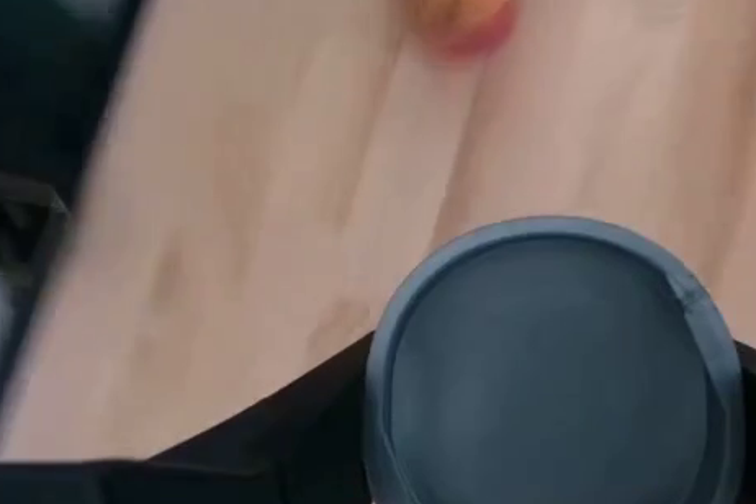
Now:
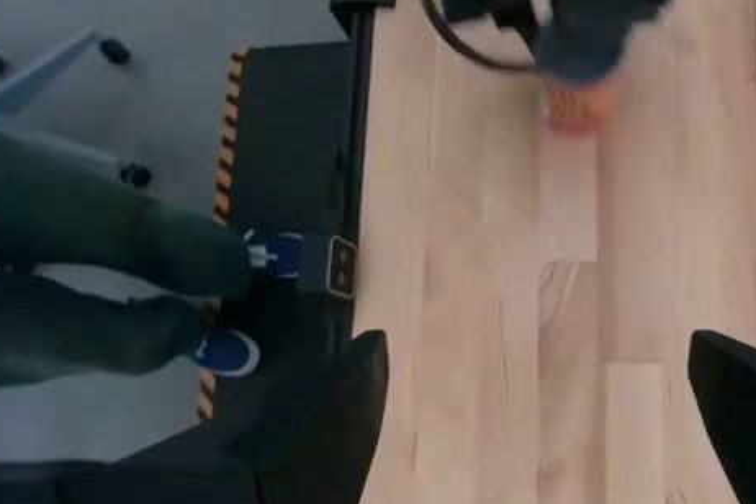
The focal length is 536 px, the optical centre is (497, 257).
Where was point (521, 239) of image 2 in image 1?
[307, 250]
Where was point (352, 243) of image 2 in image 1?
[61, 189]
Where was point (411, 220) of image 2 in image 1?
[161, 176]
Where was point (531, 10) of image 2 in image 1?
out of view
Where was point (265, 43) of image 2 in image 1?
out of view
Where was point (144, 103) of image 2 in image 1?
out of view
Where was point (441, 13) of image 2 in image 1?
out of view
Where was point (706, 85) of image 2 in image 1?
[669, 75]
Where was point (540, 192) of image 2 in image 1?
[358, 183]
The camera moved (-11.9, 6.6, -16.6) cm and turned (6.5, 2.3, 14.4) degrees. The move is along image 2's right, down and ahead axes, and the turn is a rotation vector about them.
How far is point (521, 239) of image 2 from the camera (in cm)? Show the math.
Match in image 1: (307, 250)
Lens distortion: small
With the camera's turn undone = (307, 250) rotated by (-6.5, -2.3, -14.4) degrees = (293, 362)
Disparity in x = 293 - 521 = -228 px
Pixels from centre = 293 - 497 = -204 px
Depth = (focal length × move right - pixels from centre × move ahead) / disparity = (536 × (-11.9) - (-204) × (-16.6)) / (-228) = (-6378.4 - 3386.4) / (-228) = -9764.8 / (-228) = 42.8 cm
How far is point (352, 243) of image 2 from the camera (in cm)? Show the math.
Match in image 1: (61, 189)
Lens distortion: small
With the camera's turn undone = (61, 189) rotated by (-6.5, -2.3, -14.4) degrees = (27, 366)
Disparity in x = 27 - 352 = -325 px
Pixels from centre = 27 - 497 = -470 px
Depth = (focal length × move right - pixels from centre × move ahead) / disparity = (536 × (-11.9) - (-470) × (-16.6)) / (-325) = (-6378.4 - 7802) / (-325) = -14180.4 / (-325) = 43.6 cm
